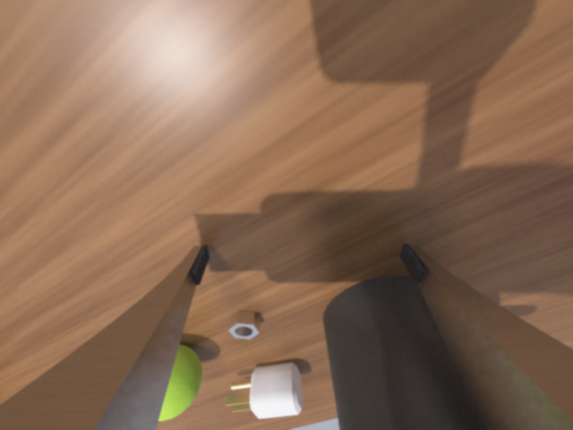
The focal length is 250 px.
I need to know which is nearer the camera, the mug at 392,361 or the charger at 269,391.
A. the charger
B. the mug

B

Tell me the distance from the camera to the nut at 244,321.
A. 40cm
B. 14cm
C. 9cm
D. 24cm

B

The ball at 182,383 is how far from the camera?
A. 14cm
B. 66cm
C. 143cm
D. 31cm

A

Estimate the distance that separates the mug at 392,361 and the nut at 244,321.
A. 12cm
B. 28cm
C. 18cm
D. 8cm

D

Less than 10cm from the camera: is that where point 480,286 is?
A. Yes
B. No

B

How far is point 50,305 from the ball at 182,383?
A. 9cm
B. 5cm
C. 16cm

A

